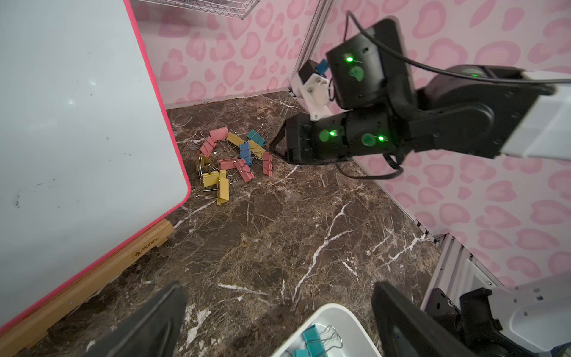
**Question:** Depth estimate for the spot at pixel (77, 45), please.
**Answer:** roughly 18.5 centimetres

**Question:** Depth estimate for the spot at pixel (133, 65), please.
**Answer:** roughly 22.2 centimetres

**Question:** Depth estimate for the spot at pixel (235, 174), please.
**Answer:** roughly 47.0 centimetres

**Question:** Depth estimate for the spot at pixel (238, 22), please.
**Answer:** roughly 51.7 centimetres

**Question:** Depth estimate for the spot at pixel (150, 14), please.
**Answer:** roughly 39.4 centimetres

